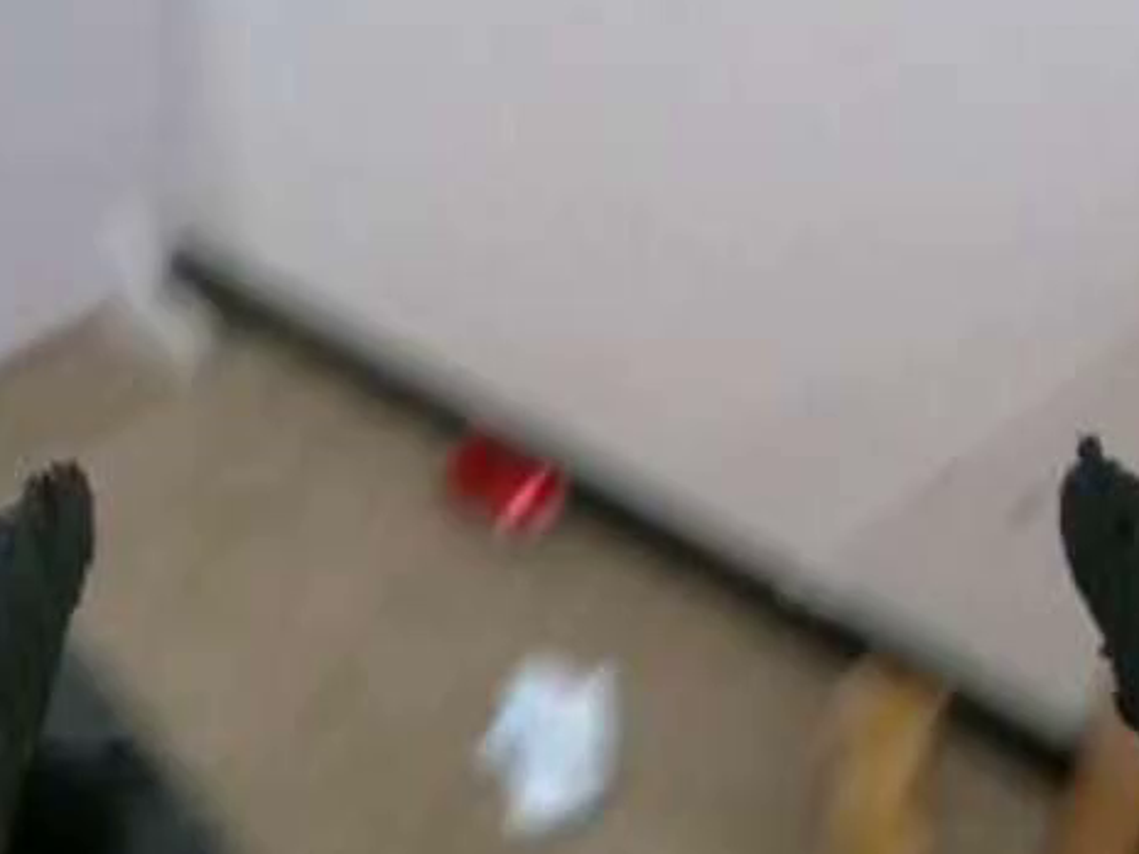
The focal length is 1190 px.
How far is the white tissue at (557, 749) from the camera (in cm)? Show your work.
Actual span ≈ 11.5 cm
Endpoints: (480, 742), (617, 755)
Span in pixels = sqrt((617 - 480)^2 + (755 - 742)^2) = 138 px
Distance = focal length * actual span / span in pixels = 1190 * 11.5 / 138 = 99.2 cm
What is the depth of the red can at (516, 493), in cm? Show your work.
Actual span ≈ 12.5 cm
Endpoints: (447, 461), (559, 513)
Span in pixels = sqrt((559 - 447)^2 + (513 - 461)^2) = 123 px
Distance = focal length * actual span / span in pixels = 1190 * 12.5 / 123 = 120.9 cm
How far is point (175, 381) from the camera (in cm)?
132.5
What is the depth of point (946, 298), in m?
1.00
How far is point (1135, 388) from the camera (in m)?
0.95
